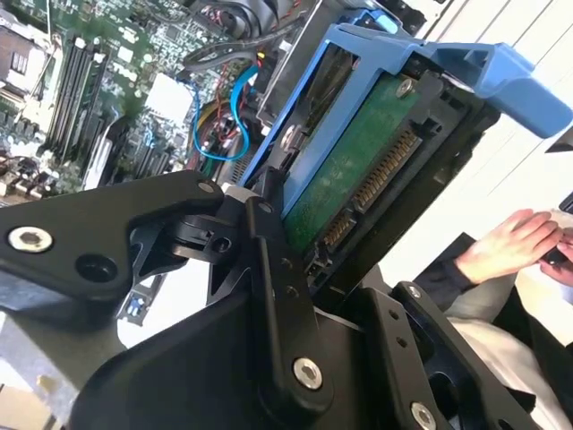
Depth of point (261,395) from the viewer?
Around 6.3 cm.
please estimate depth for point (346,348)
The depth is 8.9 cm.
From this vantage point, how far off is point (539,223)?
Its depth is about 63.5 cm.
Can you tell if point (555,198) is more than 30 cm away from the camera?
Yes.
